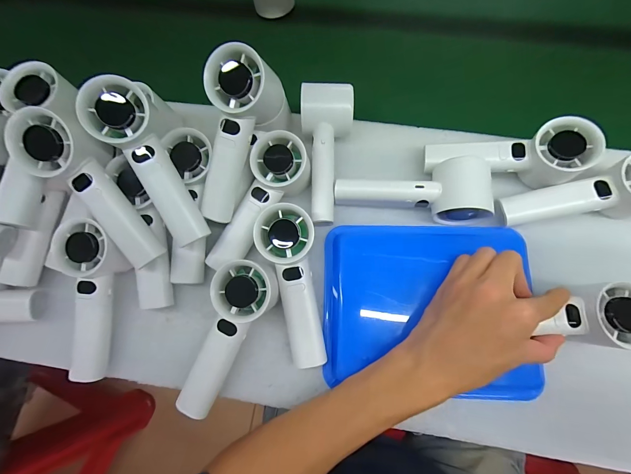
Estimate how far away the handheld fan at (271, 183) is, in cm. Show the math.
Edges: (274, 130), (218, 269)
Physical size: about 16.3 cm
Apparent size = sqrt((274 - 218)^2 + (269 - 130)^2) = 150 px
Focal length: about 310 px
Depth = focal length * physical size / apparent size = 310 * 16.3 / 150 = 33.7 cm
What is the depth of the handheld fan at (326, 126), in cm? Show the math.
Edges: (326, 82), (326, 224)
Physical size: about 15.3 cm
Apparent size = 224 - 82 = 142 px
Depth = focal length * physical size / apparent size = 310 * 15.3 / 142 = 33.4 cm
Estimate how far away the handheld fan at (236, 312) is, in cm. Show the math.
Edges: (268, 266), (179, 411)
Physical size: about 16.5 cm
Apparent size = sqrt((268 - 179)^2 + (411 - 266)^2) = 170 px
Depth = focal length * physical size / apparent size = 310 * 16.5 / 170 = 30.1 cm
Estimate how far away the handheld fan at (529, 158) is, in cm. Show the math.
Edges: (425, 172), (604, 134)
Physical size: about 19.8 cm
Apparent size = sqrt((604 - 425)^2 + (172 - 134)^2) = 183 px
Depth = focal length * physical size / apparent size = 310 * 19.8 / 183 = 33.5 cm
